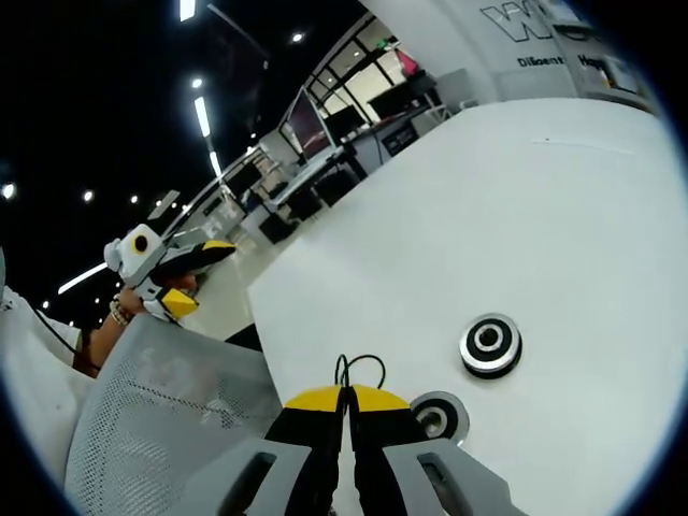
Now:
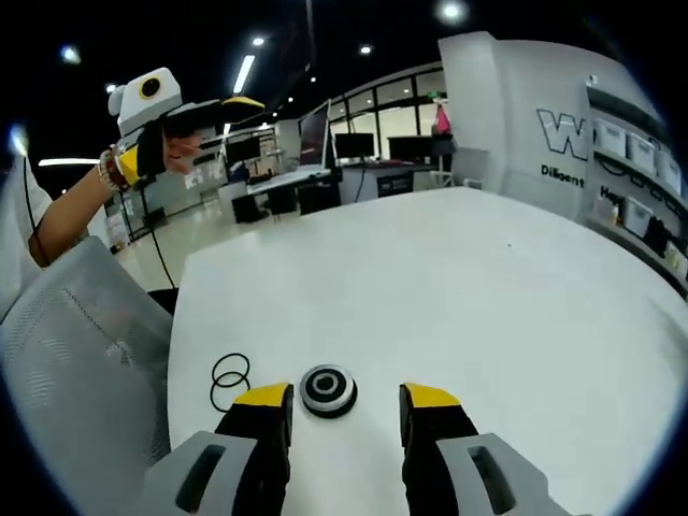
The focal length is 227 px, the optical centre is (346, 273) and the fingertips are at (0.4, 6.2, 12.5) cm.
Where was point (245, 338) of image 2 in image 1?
[354, 335]
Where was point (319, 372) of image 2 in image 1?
[478, 326]
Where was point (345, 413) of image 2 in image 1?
[515, 366]
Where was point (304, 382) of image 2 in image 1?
[463, 343]
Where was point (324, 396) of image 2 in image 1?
[491, 352]
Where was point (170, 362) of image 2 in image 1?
[281, 397]
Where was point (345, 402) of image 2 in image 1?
[514, 353]
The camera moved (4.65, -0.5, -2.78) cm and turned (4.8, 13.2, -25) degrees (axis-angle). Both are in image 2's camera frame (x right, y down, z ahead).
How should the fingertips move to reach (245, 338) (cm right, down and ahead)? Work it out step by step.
In image 1: (354, 335)
Lens distortion: too large to triangulate
Estimated depth ≈ 23.0 cm
Right of the camera ≈ -11.3 cm
Down from the camera ≈ 7.3 cm
Offset = (right, down, depth) - fingertips = (-11.3, 7.3, 23.0) - (0.4, 6.2, 12.5) = (-11.7, 1.1, 10.5) cm
Between the fingers? no
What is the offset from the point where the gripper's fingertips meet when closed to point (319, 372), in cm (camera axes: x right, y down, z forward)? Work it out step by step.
In image 1: (478, 326)
Lens distortion: too large to triangulate
Estimated depth ≈ 16.7 cm
Right of the camera ≈ -2.1 cm
Down from the camera ≈ 7.8 cm
Offset = (right, down, depth) - fingertips = (-2.1, 7.8, 16.7) - (0.4, 6.2, 12.5) = (-2.5, 1.6, 4.2) cm
Between the fingers? no
